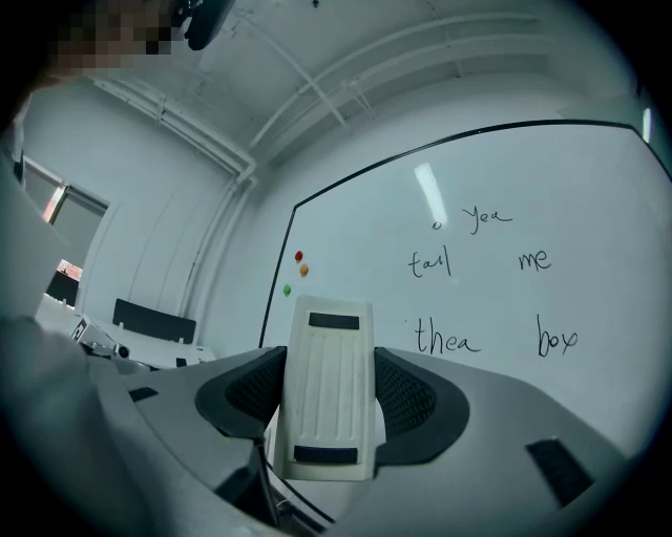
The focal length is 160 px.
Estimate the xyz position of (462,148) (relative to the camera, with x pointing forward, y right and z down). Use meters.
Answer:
(0.236, 0.276, -0.259)

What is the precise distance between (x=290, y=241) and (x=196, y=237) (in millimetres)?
1532

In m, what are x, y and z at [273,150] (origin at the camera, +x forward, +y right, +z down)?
(1.820, -0.838, -1.636)

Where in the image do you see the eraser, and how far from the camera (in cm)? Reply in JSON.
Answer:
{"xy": [328, 386], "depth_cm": 7.6}

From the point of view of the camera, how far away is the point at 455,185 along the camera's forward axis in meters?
0.233

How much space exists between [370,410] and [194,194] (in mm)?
2179

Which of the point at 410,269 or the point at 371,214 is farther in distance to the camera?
the point at 371,214

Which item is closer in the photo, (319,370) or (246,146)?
(319,370)

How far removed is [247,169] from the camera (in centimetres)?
152.5

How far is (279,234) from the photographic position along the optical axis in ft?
4.144

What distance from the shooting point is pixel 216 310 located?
1.478m

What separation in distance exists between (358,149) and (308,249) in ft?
3.661

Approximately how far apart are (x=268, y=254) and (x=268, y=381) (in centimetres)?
131.4

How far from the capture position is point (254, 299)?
1.146 metres

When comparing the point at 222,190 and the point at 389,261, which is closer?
the point at 389,261

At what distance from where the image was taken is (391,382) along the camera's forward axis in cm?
6.7

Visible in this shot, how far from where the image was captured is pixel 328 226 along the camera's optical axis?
429mm

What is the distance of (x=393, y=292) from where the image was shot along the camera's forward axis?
0.254 metres
